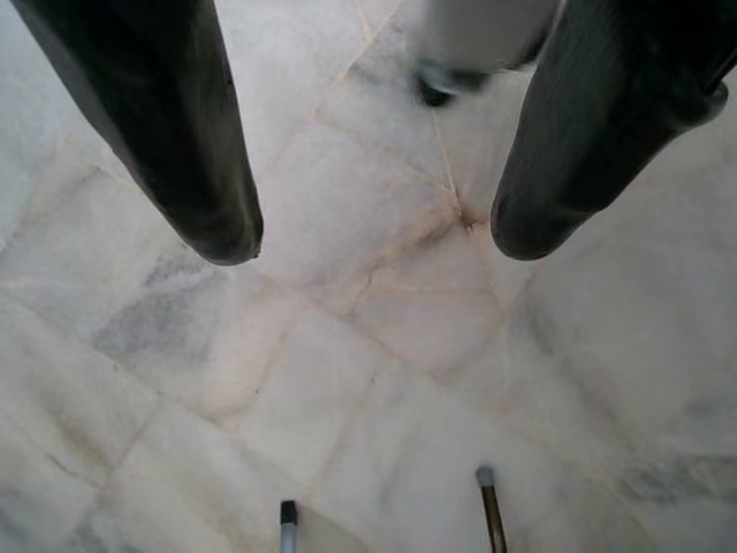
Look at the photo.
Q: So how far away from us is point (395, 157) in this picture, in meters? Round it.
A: The camera is 0.64 m from point (395, 157).
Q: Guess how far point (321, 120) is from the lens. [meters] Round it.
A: Its depth is about 0.63 m.
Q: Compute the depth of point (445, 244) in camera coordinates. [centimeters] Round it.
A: The camera is 66 cm from point (445, 244).
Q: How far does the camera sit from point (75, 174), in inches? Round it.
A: The camera is 25 in from point (75, 174).
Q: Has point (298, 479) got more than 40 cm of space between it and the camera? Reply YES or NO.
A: YES
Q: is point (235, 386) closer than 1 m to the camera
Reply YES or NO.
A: YES
